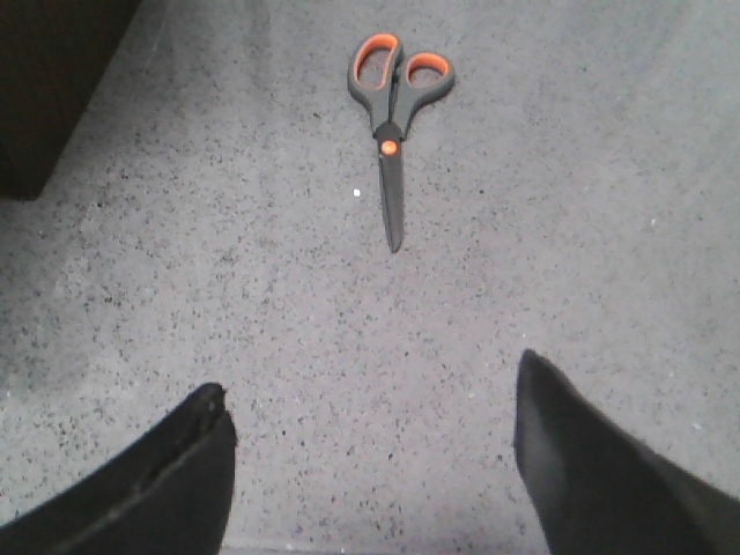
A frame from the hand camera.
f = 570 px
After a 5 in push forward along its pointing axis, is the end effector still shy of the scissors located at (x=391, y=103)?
yes

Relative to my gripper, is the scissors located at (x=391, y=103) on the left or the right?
right

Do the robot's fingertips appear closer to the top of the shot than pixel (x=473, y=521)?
yes

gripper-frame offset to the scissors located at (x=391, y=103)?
right 0.5 in / up 1.4 in / forward 12.9 in

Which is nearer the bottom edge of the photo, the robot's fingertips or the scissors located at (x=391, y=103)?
the robot's fingertips

